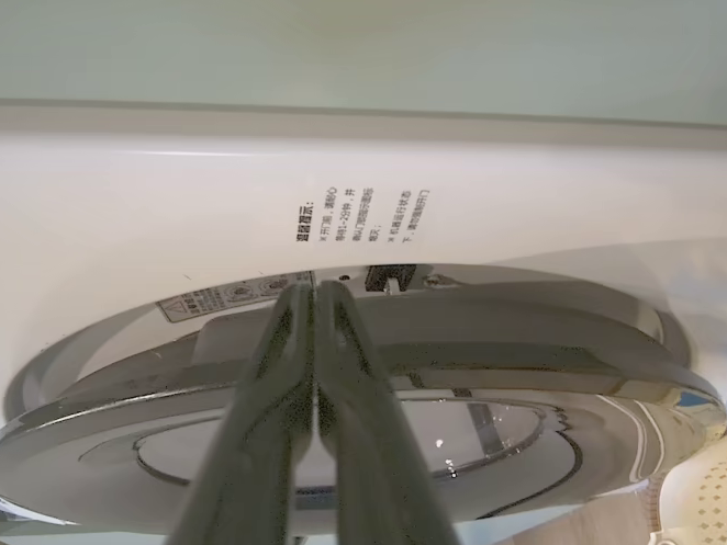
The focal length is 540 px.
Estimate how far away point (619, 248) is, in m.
0.208
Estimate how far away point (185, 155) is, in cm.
15.6
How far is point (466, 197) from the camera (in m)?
0.179
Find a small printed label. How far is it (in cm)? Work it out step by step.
Pixel: (353, 215)
Edges: (297, 215), (424, 215)
Apparent size = 424 - 297 = 127 px
Physical size: about 4.4 cm
Depth = focal length * physical size / apparent size = 540 * 4.4 / 127 = 18.7 cm
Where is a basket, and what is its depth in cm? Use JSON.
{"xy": [719, 495], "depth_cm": 45.5}
